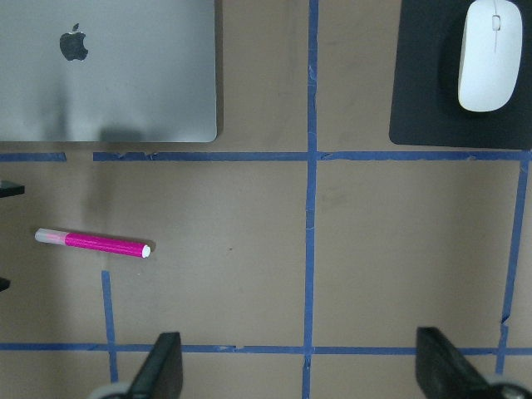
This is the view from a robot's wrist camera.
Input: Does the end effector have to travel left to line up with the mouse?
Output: Nope
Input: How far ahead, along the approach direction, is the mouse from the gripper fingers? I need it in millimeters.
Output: 255 mm
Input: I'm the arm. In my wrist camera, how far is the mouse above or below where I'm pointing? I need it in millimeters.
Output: 194 mm up
